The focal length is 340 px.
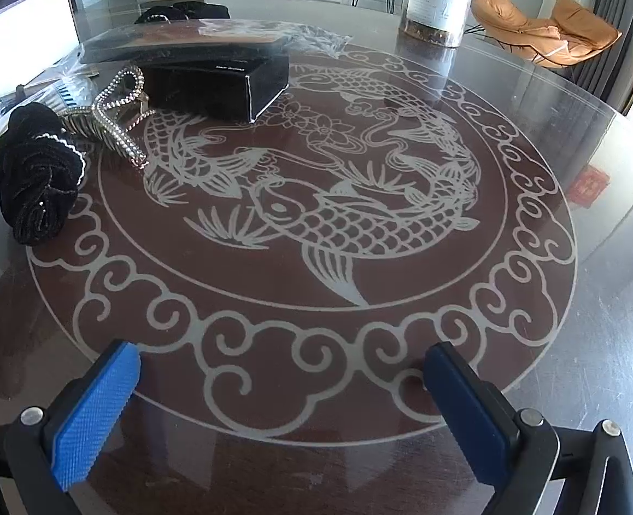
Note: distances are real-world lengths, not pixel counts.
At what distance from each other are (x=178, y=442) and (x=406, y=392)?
81 millimetres

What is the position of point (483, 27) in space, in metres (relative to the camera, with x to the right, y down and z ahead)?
(0.948, -1.217, 1.344)

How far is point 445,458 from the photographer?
0.098 metres

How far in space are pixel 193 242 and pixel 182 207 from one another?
0.074 ft

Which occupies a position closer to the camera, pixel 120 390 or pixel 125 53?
pixel 120 390

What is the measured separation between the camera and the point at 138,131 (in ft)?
0.601

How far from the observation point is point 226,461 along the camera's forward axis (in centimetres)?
9.3

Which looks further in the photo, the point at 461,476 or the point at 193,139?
the point at 193,139

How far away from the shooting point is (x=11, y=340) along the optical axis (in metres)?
0.100

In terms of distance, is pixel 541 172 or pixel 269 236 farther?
pixel 541 172

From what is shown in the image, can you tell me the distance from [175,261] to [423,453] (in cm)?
12.2

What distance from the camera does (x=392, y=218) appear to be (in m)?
0.156

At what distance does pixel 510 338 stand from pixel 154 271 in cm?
15.5

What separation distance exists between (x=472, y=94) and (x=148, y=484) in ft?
1.111

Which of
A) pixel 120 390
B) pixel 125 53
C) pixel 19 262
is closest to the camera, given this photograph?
pixel 120 390

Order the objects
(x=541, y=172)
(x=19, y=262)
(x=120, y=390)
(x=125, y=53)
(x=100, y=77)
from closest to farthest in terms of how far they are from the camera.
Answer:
(x=120, y=390)
(x=19, y=262)
(x=125, y=53)
(x=541, y=172)
(x=100, y=77)

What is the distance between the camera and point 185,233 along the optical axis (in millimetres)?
141

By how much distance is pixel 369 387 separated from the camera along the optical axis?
11.2 cm

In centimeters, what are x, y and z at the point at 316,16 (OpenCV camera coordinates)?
(0.9, -29.8, 34.3)

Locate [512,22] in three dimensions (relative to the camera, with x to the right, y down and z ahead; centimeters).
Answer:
(113.8, -126.6, 129.2)

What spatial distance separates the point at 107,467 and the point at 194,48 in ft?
0.685

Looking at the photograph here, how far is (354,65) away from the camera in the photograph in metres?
0.254

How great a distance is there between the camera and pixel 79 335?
0.108m
